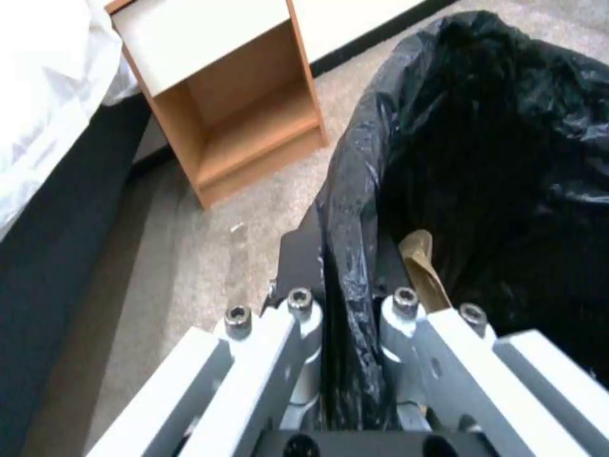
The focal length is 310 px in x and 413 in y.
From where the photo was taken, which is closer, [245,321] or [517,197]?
[245,321]

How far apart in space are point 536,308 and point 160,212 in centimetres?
102.0

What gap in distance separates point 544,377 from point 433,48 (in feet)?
0.382

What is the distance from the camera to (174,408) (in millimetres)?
65

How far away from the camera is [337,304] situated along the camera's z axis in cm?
9.8

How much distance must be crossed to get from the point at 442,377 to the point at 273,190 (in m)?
0.805

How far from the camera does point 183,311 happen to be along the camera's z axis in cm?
71.9

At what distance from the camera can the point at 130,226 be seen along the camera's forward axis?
1.029m

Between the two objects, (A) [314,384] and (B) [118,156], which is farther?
(B) [118,156]

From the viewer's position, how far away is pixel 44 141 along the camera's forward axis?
469 millimetres

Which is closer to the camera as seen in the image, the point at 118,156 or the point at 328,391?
the point at 328,391

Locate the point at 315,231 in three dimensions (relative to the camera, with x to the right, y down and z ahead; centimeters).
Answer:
(0.5, 0.1, 11.9)

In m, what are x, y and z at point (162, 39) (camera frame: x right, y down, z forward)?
(-0.317, -0.316, 0.696)

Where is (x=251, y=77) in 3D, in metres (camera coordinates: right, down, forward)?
(-0.181, -0.391, 1.083)

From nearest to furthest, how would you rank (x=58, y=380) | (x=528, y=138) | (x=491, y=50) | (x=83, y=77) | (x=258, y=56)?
(x=491, y=50) < (x=528, y=138) < (x=83, y=77) < (x=58, y=380) < (x=258, y=56)

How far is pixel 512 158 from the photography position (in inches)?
7.24

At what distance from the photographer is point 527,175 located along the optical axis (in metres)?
0.187

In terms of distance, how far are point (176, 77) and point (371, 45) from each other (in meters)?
0.738

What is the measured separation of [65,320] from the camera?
19.25 inches

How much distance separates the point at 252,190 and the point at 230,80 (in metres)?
0.359

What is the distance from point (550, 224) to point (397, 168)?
108 millimetres

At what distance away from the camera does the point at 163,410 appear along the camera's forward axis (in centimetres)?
6.4

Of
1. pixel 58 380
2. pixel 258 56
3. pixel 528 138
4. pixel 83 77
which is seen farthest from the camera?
pixel 258 56
